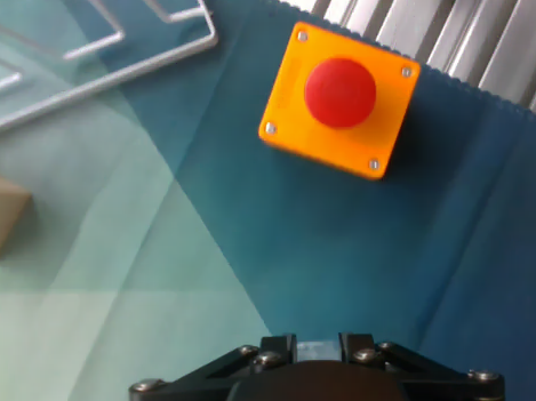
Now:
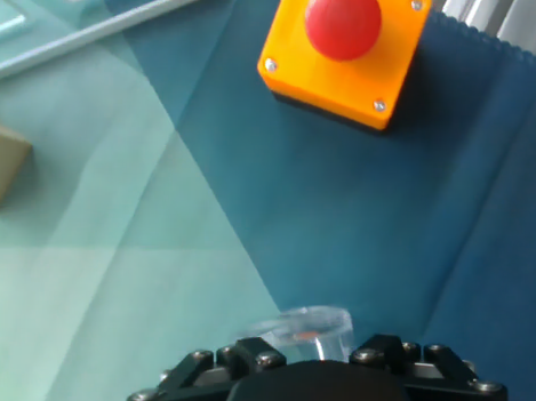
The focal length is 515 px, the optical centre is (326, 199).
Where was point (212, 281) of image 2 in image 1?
[214, 323]
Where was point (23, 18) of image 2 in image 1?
[19, 76]
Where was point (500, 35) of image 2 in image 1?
[481, 86]
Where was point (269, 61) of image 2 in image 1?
[268, 124]
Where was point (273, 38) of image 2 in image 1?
[272, 103]
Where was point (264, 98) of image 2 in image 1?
[262, 147]
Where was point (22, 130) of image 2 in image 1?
[22, 182]
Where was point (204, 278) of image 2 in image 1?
[206, 320]
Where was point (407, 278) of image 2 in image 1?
[399, 315]
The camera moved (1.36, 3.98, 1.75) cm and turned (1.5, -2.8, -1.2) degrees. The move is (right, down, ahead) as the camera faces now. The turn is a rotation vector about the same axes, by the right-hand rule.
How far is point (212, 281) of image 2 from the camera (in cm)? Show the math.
Match in image 1: (214, 323)
Lens distortion: small
With the camera's turn undone = (214, 323) rotated by (-1.5, 2.8, 1.2) degrees = (237, 334)
Parallax in y = 334 - 281 = 53 px
Pixels from centre = 334 - 199 = 135 px
Depth = (focal length * move down - pixels from centre * move ahead) / parallax = (515 * 3.98 - 135 * 1.75) / 53 = (2049.7 - 236.25) / 53 = 1813.45 / 53 = 34.2 cm
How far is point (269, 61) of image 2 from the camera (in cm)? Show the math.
Match in image 1: (268, 124)
Lens distortion: small
With the camera's turn undone = (268, 124) rotated by (-1.5, 2.8, 1.2) degrees = (295, 137)
Parallax in y = 137 - 61 = 76 px
Pixels from centre = 137 - 199 = -62 px
Depth = (focal length * move down - pixels from centre * move ahead) / parallax = (515 * 3.98 - (-62) * 1.75) / 76 = (2049.7 - (-108.5)) / 76 = 2158.2 / 76 = 28.4 cm
